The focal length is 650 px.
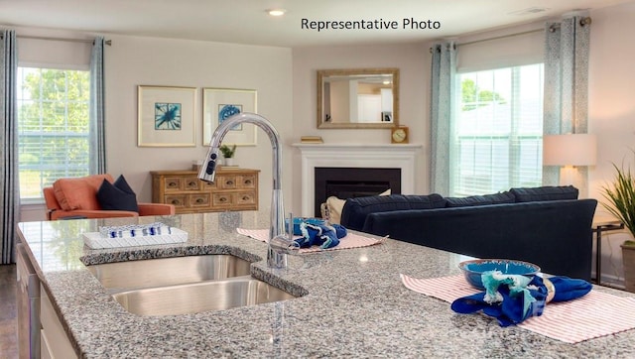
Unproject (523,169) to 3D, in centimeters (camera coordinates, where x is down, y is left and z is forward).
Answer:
(-11, -219, 689)

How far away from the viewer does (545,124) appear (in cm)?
641

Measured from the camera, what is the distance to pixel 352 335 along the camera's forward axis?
1.20 metres

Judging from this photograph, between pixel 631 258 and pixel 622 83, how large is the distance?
1609mm

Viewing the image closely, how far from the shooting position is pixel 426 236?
4094 millimetres

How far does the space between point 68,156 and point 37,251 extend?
5318 millimetres

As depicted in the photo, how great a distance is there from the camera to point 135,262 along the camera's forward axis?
2.15 m

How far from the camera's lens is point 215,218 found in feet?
9.52

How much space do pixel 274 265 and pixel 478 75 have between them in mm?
6102

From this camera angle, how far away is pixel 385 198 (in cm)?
413

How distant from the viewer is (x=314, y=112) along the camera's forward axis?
8258 millimetres

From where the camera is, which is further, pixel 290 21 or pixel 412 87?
pixel 412 87

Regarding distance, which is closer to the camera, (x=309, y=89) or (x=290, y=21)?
(x=290, y=21)

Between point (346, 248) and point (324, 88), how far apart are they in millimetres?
6214

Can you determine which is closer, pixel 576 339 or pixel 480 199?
pixel 576 339

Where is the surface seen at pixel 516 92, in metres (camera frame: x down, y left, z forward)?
(-0.93, -2.13, 6.94)

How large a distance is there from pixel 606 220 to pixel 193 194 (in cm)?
415

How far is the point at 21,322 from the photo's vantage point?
238cm

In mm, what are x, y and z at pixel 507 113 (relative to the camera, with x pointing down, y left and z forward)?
(-723, -2081, 7086)

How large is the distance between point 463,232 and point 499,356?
10.6 ft

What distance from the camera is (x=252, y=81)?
314 inches

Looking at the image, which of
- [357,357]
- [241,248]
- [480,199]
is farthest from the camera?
[480,199]

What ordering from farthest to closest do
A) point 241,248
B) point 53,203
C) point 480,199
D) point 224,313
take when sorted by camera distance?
point 53,203
point 480,199
point 241,248
point 224,313
